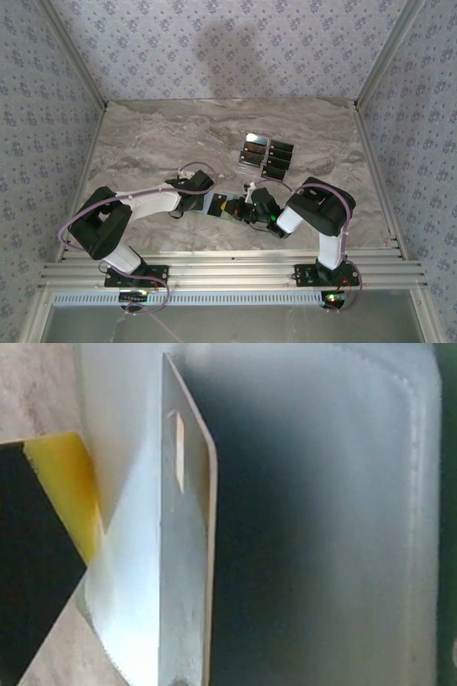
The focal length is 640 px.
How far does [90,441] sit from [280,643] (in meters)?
0.09

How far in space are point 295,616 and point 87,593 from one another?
0.366ft

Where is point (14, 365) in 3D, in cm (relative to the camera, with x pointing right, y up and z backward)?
(-10.6, 7.4, -30.7)

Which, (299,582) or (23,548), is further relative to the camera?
(23,548)

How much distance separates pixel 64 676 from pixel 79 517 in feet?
0.39

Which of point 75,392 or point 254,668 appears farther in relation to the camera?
point 75,392

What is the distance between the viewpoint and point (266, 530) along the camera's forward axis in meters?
0.10

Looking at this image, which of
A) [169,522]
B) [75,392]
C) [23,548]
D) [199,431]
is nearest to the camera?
[199,431]

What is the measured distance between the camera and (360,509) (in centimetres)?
7.8

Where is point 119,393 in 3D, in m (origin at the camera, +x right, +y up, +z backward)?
(-0.026, 0.028, -0.148)

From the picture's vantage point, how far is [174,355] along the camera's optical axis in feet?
0.40

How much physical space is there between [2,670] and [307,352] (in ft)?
0.33

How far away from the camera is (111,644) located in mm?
172

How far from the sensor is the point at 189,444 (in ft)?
0.32

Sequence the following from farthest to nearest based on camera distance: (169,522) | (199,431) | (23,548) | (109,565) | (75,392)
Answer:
1. (75,392)
2. (109,565)
3. (23,548)
4. (169,522)
5. (199,431)

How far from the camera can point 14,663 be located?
14.3 cm

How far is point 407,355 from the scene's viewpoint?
70 millimetres

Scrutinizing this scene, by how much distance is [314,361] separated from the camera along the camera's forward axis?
0.08 m

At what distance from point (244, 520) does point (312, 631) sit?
0.02 metres

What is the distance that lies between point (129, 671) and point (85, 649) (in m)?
0.06

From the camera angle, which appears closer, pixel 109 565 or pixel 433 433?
pixel 433 433

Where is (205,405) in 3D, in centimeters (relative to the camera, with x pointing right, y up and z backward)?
(-0.4, 1.9, -11.2)

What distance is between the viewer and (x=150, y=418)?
133 millimetres
